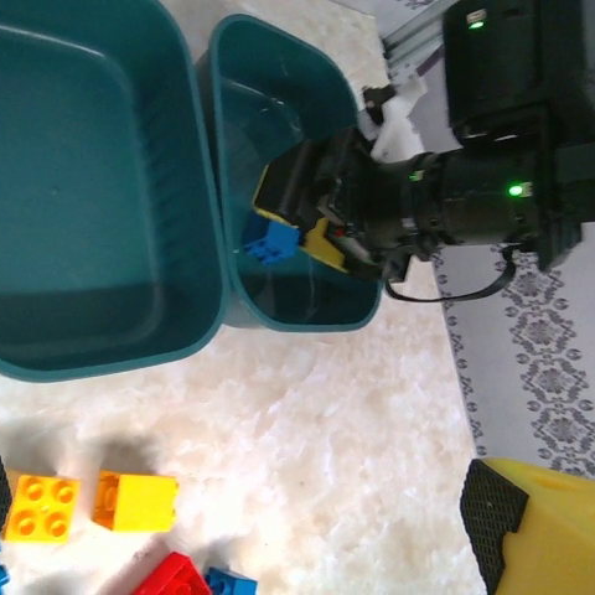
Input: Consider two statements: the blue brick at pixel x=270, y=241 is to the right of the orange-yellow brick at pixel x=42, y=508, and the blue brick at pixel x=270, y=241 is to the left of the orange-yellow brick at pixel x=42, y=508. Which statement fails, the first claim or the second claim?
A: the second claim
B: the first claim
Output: A
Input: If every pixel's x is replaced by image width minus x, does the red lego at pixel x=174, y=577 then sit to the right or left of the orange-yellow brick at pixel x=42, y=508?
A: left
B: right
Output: A
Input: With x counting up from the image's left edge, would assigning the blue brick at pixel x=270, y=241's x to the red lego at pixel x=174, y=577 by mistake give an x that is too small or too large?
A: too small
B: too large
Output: B
